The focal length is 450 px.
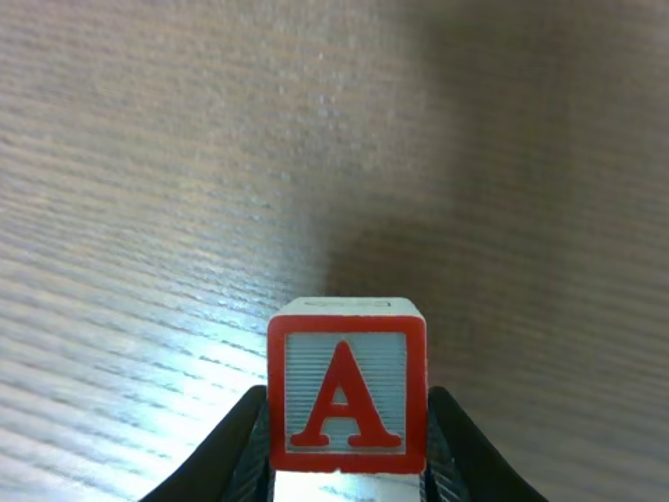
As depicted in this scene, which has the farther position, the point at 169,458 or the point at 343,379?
the point at 169,458

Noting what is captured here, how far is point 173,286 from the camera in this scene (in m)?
0.14

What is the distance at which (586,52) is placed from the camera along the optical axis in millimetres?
132

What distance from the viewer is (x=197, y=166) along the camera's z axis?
0.14m

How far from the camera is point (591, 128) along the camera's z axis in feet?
0.43

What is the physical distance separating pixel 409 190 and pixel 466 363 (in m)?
0.05

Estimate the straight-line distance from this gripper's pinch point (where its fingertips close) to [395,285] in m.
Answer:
0.05

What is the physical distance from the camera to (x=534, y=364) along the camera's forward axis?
130 mm

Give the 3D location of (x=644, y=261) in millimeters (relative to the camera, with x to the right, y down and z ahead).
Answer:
(91, 3, 129)

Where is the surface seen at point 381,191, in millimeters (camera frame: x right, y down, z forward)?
(14, -18, 134)

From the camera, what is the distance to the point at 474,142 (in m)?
0.13

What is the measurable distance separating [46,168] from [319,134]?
0.278 feet

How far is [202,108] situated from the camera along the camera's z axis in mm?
138

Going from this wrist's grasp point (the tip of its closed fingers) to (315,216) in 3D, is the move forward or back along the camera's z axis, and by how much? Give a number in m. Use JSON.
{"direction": "forward", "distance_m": 0.040}

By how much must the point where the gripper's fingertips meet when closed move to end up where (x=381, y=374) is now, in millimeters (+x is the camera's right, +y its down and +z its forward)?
(8, -11, -12)

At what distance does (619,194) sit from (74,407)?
17.5cm

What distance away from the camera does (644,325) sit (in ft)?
0.42

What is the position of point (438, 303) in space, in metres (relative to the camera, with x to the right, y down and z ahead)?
(0.031, 0.015, 0.132)

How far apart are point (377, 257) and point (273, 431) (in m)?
0.06

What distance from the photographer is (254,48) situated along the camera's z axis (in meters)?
0.14

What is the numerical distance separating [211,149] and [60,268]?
5.9cm

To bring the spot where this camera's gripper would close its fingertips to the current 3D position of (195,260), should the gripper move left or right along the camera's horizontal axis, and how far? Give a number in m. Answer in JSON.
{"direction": "left", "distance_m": 0.043}

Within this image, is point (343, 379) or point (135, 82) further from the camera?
point (135, 82)

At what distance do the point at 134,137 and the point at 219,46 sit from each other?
3.8 centimetres
